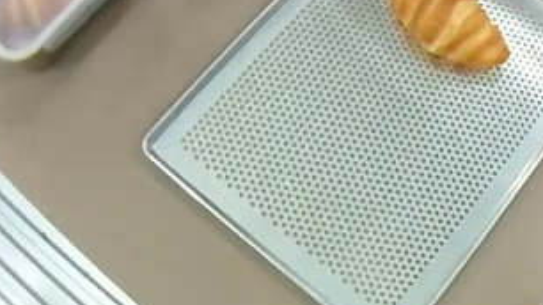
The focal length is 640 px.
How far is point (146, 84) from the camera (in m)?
0.60
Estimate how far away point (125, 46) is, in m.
0.61
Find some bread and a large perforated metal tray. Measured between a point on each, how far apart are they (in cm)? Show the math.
Bread: pixel (442, 15), depth ~ 60.2 cm
Large perforated metal tray: pixel (362, 162), depth ~ 61.3 cm
Gap across the image ~ 16.2 cm
Depth gap = 61.3 - 60.2 = 1.1 cm
Total distance = sqrt(gap across the image**2 + depth gap**2) = sqrt(16.2**2 + 1.1**2) = 16.2 cm
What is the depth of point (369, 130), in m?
0.62
